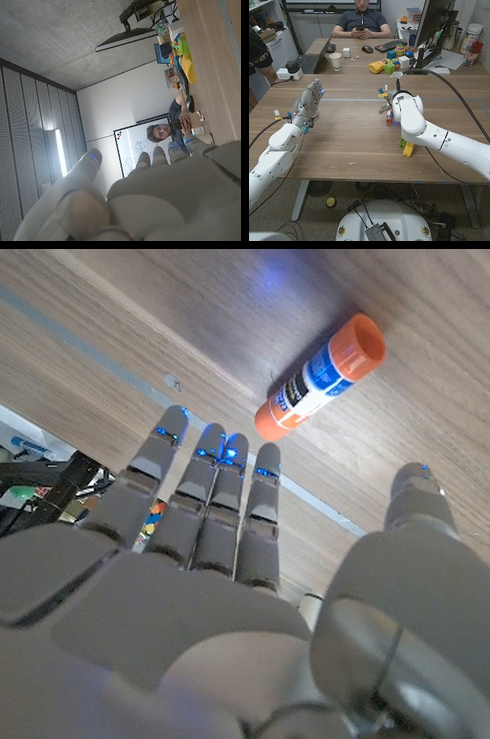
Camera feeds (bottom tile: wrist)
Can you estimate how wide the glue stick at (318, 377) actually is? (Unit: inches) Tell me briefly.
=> The estimated width of the glue stick at (318, 377) is 1 inch.
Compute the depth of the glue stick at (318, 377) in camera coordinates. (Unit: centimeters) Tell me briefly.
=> The glue stick at (318, 377) lies at roughly 18 centimeters from the camera.
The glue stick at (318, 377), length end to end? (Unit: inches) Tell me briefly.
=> The length of the glue stick at (318, 377) is about 4 inches.
